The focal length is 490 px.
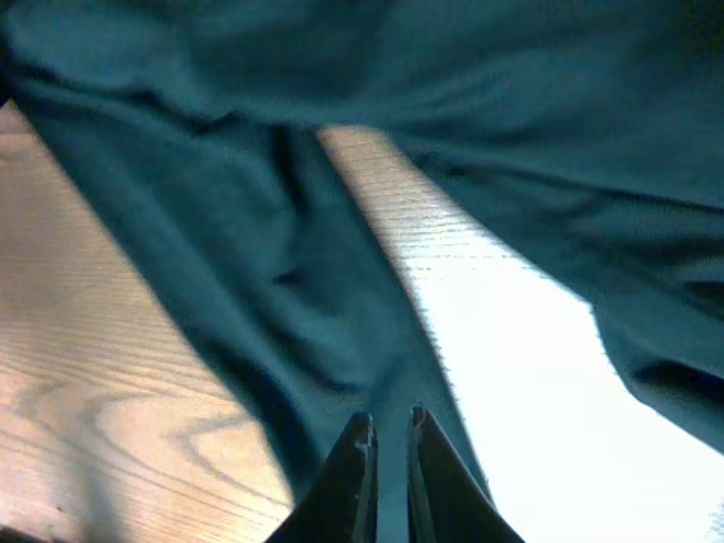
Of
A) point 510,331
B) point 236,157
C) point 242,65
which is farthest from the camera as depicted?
point 236,157

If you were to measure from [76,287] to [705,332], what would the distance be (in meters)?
0.40

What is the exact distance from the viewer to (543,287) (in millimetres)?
214

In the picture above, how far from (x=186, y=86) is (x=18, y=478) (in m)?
0.48

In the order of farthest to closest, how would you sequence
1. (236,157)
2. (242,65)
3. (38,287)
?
(38,287), (236,157), (242,65)

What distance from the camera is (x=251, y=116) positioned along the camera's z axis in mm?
258

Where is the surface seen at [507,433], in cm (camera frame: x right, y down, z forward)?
(7.4, 8.2, 24.3)

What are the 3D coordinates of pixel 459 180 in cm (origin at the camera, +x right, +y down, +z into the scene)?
(4.4, -4.1, 21.9)

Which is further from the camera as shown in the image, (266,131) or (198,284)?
(198,284)

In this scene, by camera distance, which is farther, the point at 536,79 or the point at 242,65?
the point at 242,65

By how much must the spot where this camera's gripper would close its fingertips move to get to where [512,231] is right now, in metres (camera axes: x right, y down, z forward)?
(0.062, -0.052, 0.119)

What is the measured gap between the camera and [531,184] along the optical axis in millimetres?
204

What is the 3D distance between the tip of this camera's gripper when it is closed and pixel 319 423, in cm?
21.5

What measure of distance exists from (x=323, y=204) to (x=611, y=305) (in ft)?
0.48

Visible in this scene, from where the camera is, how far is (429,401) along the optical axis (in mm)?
259

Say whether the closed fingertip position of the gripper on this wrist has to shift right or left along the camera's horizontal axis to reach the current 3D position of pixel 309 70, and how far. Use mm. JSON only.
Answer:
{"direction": "left", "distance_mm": 29}

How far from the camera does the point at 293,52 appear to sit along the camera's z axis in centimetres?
23.6

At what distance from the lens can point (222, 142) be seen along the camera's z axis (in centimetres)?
27.4

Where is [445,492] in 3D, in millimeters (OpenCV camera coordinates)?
(11, 28, 62)

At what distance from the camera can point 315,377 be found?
11.40 inches

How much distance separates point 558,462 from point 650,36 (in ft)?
0.62

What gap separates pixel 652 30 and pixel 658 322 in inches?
4.42

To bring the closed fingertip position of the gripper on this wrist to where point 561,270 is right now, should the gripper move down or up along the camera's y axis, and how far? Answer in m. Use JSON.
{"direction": "up", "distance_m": 0.035}

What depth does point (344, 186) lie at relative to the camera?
0.25 metres

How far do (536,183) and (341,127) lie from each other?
0.10 meters

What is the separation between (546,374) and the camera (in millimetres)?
224

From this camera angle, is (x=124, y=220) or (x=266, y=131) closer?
(x=266, y=131)
